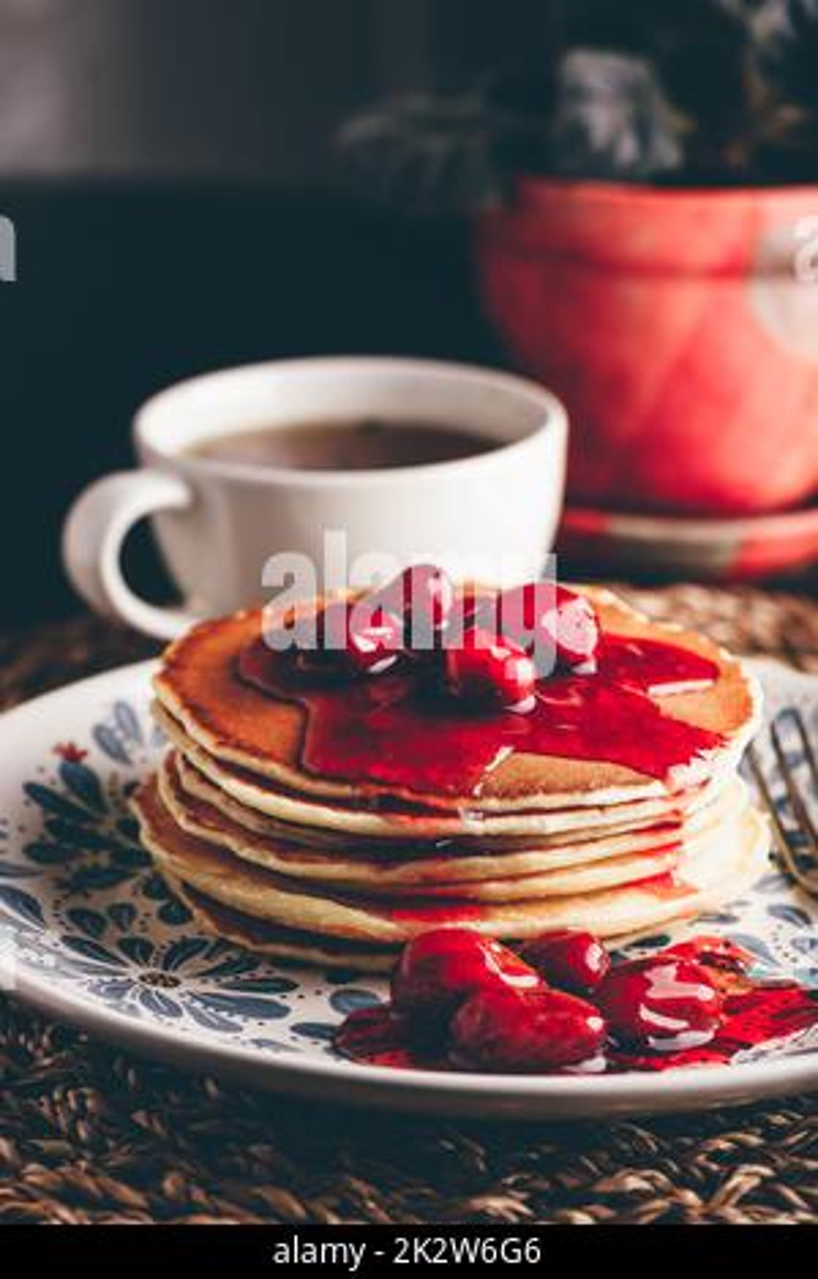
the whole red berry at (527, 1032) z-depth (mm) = 490
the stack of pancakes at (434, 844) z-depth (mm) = 524
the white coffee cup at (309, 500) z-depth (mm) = 666
